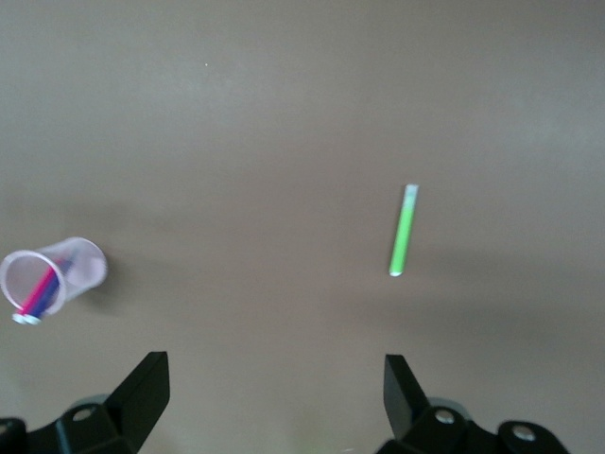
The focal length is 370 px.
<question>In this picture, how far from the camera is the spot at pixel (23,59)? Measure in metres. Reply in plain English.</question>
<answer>I'd say 0.522 m.</answer>
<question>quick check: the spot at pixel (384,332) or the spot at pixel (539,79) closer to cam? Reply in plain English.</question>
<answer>The spot at pixel (539,79), by the look of it.</answer>
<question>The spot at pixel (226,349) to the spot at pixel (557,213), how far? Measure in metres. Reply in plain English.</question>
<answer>Around 0.533 m.</answer>
